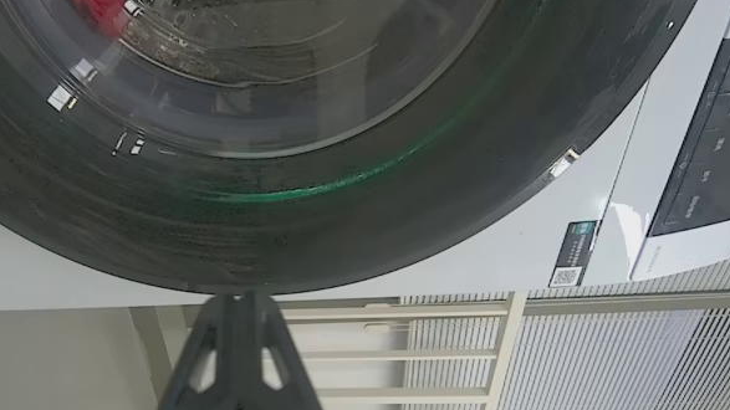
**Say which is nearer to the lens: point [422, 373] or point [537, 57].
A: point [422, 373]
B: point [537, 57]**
B

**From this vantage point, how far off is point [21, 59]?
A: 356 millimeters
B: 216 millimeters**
A

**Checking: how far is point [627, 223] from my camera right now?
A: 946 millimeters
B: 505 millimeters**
B

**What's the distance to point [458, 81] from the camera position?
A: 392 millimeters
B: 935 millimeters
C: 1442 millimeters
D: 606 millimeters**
A

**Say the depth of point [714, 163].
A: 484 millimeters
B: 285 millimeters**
A

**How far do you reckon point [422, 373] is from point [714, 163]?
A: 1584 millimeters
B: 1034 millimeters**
A

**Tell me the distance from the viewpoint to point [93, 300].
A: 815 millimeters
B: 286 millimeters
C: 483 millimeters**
C

